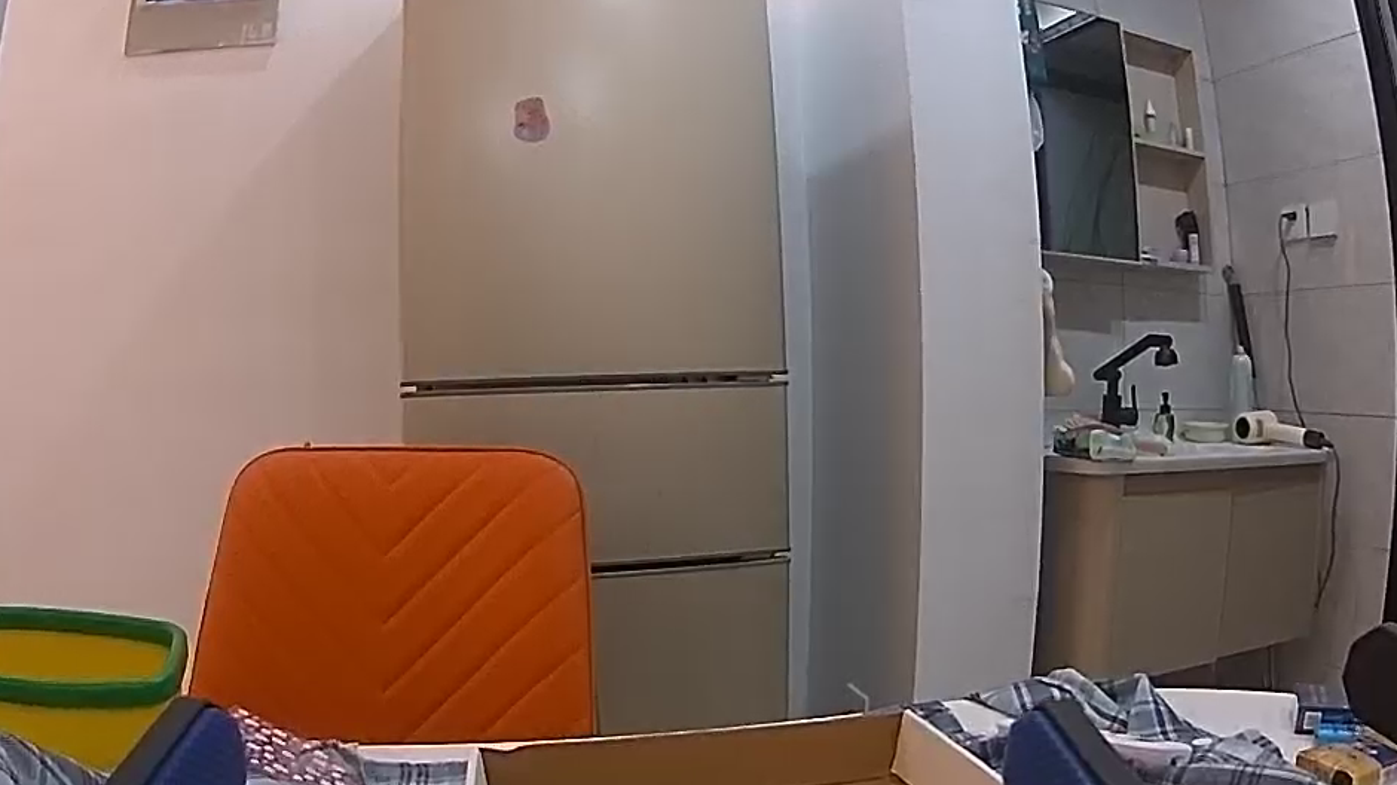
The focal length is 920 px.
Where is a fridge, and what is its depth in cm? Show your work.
Position in the image: (590, 272)
Edges: (400, 287), (781, 279)
Size in pixels = sqrt((781 - 400)^2 + (287 - 279)^2) = 381 px
Actual size ≈ 51.3 cm
Depth = focal length * actual size / size in pixels = 920 * 51.3 / 381 = 123.9 cm
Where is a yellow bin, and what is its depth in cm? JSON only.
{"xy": [45, 656], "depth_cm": 44.6}
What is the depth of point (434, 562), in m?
0.755
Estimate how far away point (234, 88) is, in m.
1.558
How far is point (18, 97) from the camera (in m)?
1.467
